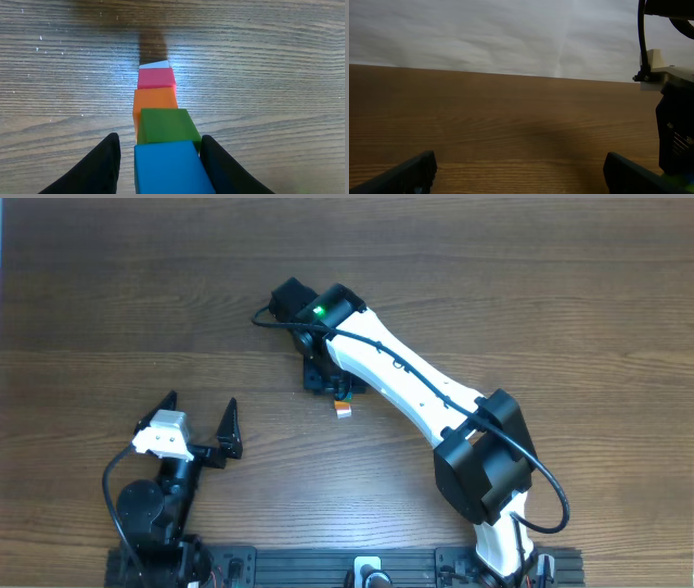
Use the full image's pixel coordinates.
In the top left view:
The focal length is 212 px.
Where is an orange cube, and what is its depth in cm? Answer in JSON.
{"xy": [154, 100], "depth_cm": 12.6}
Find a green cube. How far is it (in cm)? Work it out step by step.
Position in the image: (167, 125)
Endpoints: (139, 124), (197, 130)
Size in the image = √((197 - 139)² + (130 - 124)²) = 58 px
True size ≈ 2.7 cm
Depth = focal length · true size / size in the image = 212 · 2.7 / 58 = 9.9 cm
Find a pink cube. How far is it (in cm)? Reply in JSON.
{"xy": [155, 77], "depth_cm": 14.9}
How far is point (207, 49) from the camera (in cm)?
18.4
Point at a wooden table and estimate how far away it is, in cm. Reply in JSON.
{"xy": [29, 59], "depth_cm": 18.1}
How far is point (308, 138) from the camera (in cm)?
23.9
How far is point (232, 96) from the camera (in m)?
0.21
